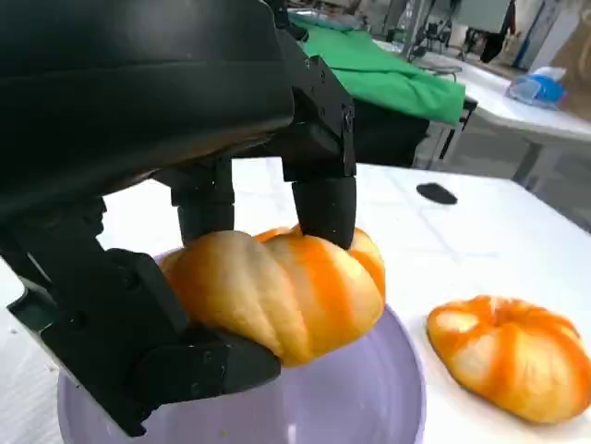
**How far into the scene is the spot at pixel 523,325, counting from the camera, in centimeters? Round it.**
Approximately 24 cm.

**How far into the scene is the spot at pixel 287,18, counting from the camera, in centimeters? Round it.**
Approximately 94 cm.

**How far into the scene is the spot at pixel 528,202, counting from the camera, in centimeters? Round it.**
Approximately 55 cm.

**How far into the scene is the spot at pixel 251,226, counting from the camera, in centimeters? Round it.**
Approximately 36 cm.

